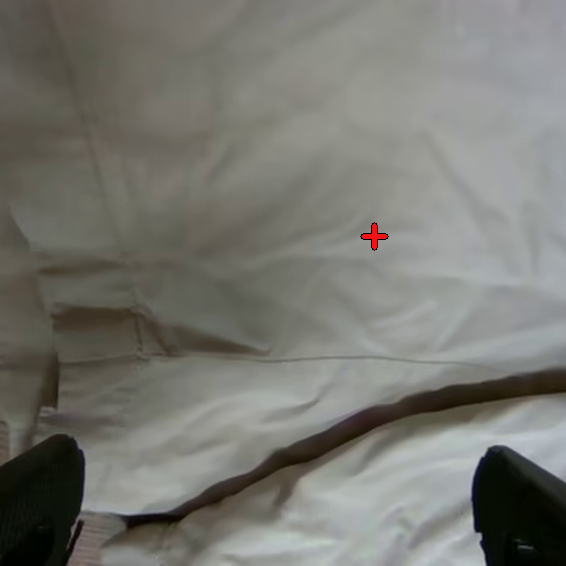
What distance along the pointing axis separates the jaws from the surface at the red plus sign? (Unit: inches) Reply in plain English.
Around 3.6 inches to go.
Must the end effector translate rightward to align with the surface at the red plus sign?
Yes.
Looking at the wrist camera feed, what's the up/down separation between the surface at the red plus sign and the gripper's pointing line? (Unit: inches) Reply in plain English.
Jog 0.4 inches up.
